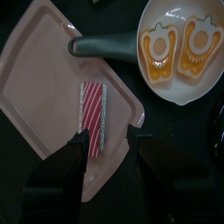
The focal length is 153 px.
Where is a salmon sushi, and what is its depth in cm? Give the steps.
Position in the image: (94, 106)
Endpoints: (80, 118), (105, 120)
Apparent size = sqrt((105 - 80)^2 + (120 - 118)^2) = 25 px
Real size ≈ 3.6 cm
Distance = focal length * real size / apparent size = 153 * 3.6 / 25 = 22.0 cm
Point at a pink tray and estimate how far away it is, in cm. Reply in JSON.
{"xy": [34, 84], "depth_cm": 24.8}
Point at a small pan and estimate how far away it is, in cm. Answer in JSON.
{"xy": [179, 45], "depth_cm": 19.5}
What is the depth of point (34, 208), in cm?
5.9
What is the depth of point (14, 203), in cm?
26.8
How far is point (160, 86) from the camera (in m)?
0.20
